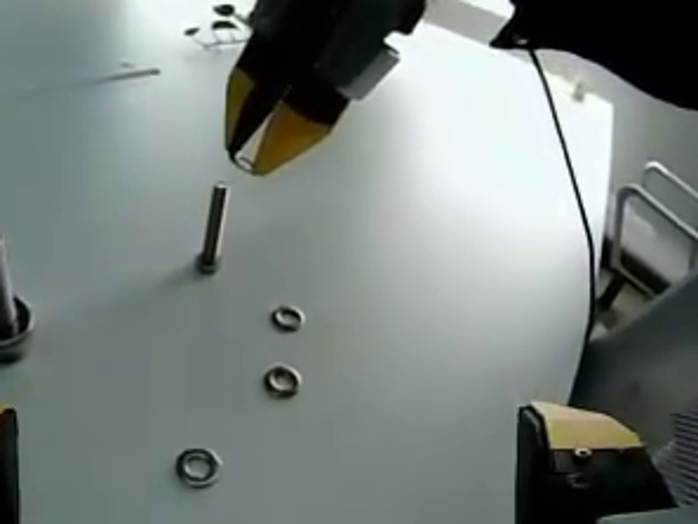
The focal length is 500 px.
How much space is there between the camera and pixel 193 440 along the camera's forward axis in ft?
0.690

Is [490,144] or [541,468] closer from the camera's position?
[541,468]

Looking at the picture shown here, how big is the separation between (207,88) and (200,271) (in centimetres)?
38.1

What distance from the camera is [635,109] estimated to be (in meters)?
2.266

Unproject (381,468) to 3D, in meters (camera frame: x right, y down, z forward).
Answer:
(0.020, 0.103, 0.234)

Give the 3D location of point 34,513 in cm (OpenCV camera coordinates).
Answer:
(-11.7, 10.6, 15.0)

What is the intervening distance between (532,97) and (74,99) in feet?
3.896

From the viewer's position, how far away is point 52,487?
0.163 metres

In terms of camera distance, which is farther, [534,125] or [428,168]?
[534,125]

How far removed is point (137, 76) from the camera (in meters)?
0.564

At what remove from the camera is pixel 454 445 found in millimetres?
261

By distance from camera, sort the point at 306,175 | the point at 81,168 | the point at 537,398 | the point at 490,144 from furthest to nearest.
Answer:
the point at 490,144 > the point at 306,175 > the point at 81,168 > the point at 537,398

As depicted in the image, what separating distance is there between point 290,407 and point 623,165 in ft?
8.855

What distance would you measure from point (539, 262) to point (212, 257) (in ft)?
1.078

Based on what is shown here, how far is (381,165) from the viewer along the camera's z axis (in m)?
0.548

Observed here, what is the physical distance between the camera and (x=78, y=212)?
0.309 metres

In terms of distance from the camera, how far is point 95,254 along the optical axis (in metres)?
0.282

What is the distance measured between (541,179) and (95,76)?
25.11 inches

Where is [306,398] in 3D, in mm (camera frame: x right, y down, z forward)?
(-20, 72, 254)

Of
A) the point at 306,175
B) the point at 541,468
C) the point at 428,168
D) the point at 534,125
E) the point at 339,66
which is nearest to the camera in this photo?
the point at 541,468

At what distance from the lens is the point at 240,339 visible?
271 mm

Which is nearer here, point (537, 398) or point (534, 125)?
point (537, 398)
